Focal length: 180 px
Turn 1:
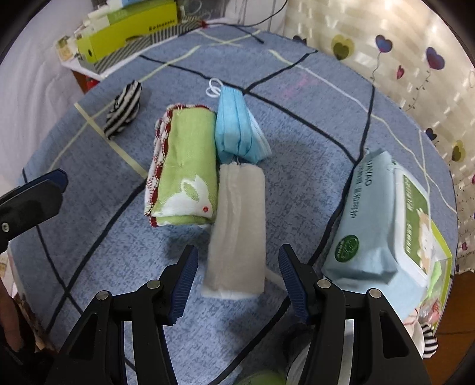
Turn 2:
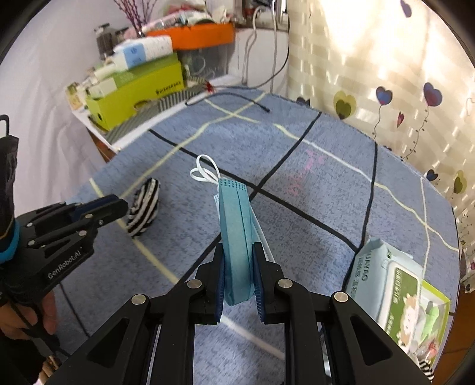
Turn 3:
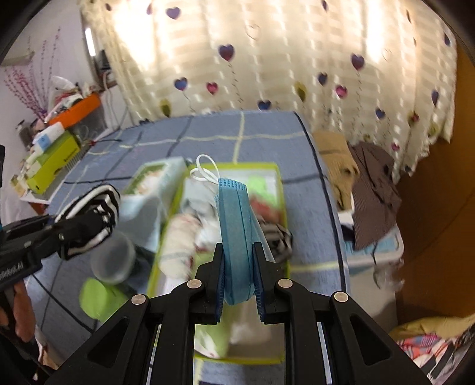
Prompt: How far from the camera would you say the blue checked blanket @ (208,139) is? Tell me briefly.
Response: That's 43.5 cm.

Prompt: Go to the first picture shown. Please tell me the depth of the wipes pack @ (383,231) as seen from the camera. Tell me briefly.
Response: Around 9.5 cm.

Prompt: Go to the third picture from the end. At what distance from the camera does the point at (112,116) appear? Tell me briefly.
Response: Around 15.7 cm.

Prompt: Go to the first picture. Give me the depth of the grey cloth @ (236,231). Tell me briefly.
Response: The camera is 12.3 cm from the grey cloth @ (236,231).

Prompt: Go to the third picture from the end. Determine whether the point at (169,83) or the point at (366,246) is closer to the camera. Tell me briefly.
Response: The point at (366,246), by the look of it.

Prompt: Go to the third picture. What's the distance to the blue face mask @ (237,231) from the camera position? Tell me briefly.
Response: 11.1 cm, roughly.

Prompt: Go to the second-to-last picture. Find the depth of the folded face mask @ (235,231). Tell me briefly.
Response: 11.0 cm from the camera.

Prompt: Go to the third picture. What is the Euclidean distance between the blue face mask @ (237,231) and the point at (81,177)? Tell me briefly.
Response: Roughly 58.0 cm.

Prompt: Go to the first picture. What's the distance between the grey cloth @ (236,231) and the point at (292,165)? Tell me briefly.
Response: Just about 9.2 cm.

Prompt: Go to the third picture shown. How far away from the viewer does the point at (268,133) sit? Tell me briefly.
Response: It's roughly 42.6 cm from the lens.

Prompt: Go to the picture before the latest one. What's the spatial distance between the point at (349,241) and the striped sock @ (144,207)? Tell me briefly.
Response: About 26.5 cm, straight-line.

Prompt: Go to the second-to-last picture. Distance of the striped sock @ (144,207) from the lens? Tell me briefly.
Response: That's 20.4 cm.

